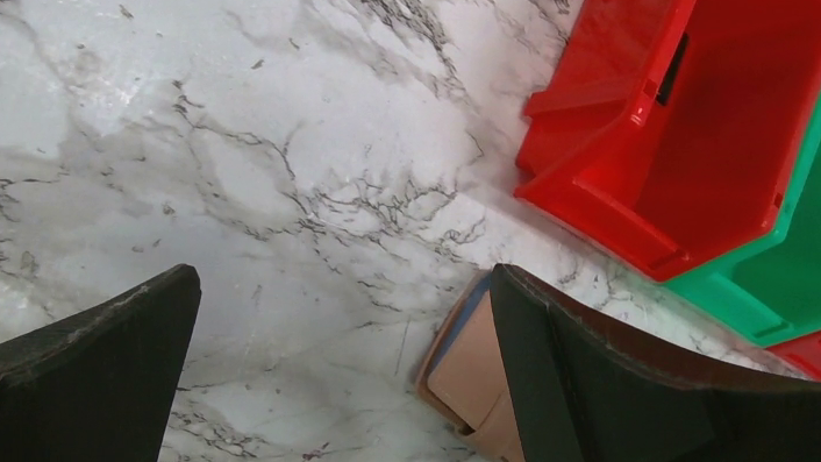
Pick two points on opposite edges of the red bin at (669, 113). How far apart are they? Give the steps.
True span ≈ 12.8 cm
Opposite edges: (566, 49), (803, 131)
Span in pixels = √((803 - 566)² + (131 - 49)²) = 251 px
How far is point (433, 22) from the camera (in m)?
0.259
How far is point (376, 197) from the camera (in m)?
0.252
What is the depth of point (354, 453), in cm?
25.7
